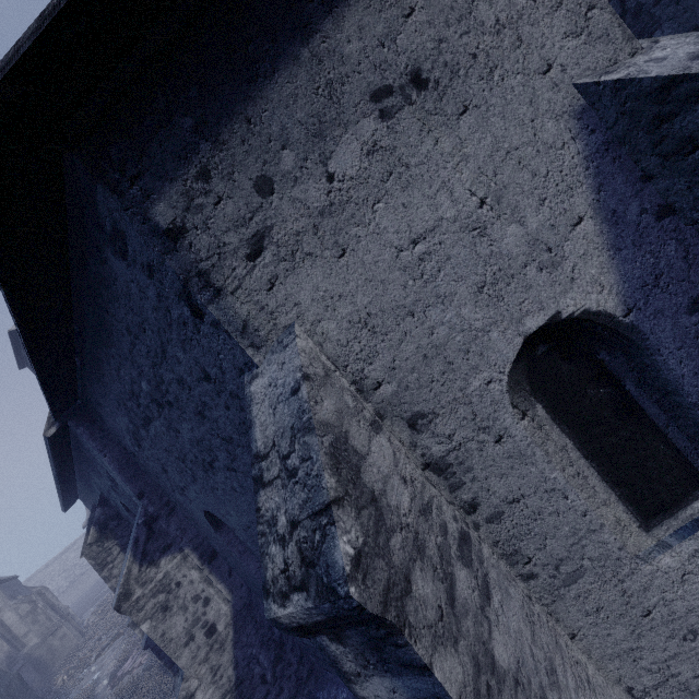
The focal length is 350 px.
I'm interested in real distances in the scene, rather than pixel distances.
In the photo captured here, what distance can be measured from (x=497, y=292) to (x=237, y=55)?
8.03ft

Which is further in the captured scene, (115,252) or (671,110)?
(115,252)

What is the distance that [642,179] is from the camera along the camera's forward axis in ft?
7.64

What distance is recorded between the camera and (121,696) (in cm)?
1277

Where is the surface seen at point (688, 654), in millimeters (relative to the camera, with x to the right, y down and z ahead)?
(2606, 2346, 2686)

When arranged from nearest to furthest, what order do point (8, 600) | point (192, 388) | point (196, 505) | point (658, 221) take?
point (658, 221)
point (192, 388)
point (196, 505)
point (8, 600)

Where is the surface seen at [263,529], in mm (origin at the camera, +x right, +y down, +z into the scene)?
(-512, 1072, 2086)

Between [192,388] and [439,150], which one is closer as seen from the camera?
[439,150]

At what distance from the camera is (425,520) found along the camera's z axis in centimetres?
225

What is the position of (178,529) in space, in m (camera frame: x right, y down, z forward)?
(-3.35, 3.52, 6.85)

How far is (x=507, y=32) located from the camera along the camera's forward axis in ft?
7.50

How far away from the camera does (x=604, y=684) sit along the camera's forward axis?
2609 millimetres

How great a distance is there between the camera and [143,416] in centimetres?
501

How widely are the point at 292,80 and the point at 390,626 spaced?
3.30 m

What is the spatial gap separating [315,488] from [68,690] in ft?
94.9

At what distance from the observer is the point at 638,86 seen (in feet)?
6.81

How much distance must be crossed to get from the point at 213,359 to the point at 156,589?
591 centimetres

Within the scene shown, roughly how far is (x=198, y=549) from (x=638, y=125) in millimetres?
8579

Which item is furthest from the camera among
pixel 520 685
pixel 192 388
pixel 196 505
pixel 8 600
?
pixel 8 600

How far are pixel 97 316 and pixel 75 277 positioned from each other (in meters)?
0.46

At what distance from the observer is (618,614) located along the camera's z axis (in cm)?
269

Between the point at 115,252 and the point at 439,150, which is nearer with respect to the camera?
the point at 439,150

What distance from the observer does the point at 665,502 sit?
266 cm
